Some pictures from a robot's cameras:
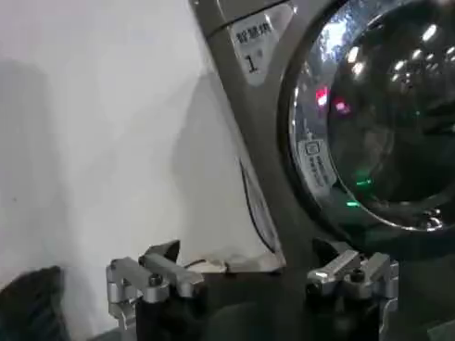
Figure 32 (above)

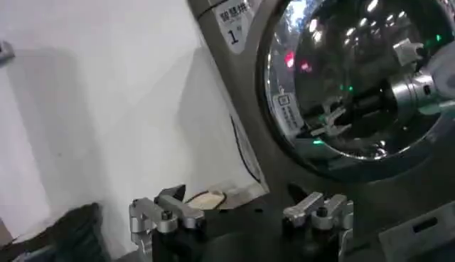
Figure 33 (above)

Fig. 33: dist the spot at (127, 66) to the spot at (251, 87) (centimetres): 89
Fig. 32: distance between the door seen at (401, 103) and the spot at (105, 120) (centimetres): 108
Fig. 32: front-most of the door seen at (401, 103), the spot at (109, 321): door seen at (401, 103)
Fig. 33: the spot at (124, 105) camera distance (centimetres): 125
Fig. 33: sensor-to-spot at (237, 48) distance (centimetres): 61
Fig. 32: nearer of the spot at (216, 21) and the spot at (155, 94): spot at (216, 21)
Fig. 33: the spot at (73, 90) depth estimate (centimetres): 124
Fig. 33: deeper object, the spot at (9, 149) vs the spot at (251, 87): spot at (9, 149)
